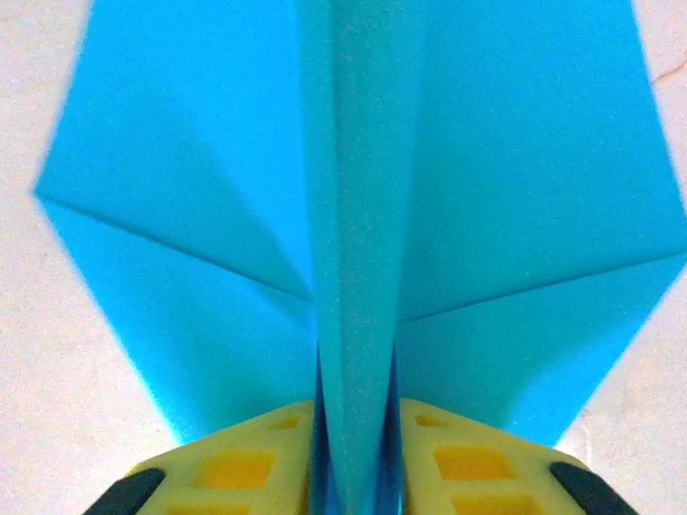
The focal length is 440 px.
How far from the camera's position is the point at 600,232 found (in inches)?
3.28

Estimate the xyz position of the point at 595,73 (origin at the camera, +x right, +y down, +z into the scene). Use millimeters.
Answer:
(45, -33, 78)

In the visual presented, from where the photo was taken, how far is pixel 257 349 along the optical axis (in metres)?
0.088

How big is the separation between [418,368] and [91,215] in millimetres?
71

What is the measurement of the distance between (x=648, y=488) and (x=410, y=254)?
0.078m

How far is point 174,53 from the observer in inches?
3.06

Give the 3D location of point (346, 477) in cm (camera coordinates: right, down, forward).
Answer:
(0.1, 3.9, 7.8)

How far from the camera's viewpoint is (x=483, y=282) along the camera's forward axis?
8.5 centimetres

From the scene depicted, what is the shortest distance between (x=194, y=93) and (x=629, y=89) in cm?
7.9

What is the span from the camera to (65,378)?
0.095 meters

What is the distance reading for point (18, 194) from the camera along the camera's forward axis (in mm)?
88

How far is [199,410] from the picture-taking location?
0.299 feet

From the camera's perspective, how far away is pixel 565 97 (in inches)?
3.09
